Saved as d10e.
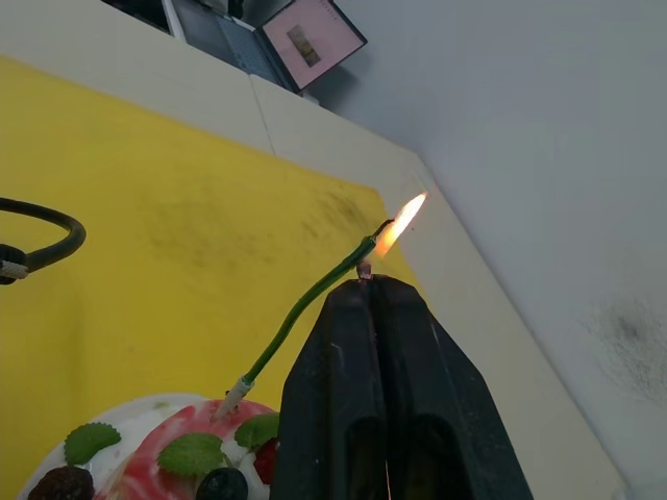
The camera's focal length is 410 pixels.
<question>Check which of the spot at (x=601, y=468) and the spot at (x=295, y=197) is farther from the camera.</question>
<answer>The spot at (x=601, y=468)</answer>
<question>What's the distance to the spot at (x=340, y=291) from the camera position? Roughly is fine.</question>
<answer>9 centimetres</answer>
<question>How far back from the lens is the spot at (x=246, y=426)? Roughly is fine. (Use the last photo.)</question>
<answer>14 centimetres</answer>
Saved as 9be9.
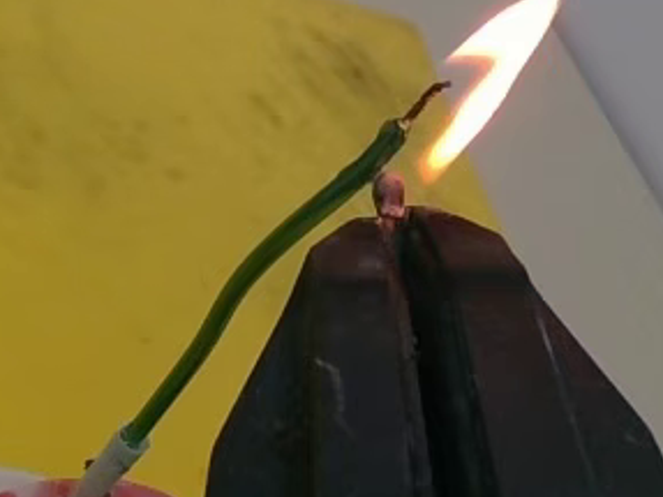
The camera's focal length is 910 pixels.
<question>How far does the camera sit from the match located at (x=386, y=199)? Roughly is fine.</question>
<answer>11 centimetres</answer>
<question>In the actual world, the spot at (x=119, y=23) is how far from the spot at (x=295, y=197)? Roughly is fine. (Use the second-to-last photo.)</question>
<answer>28 centimetres</answer>
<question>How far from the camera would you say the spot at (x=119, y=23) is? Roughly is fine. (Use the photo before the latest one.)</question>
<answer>44 centimetres</answer>
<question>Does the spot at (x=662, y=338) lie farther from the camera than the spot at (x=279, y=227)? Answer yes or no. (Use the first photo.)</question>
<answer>Yes</answer>
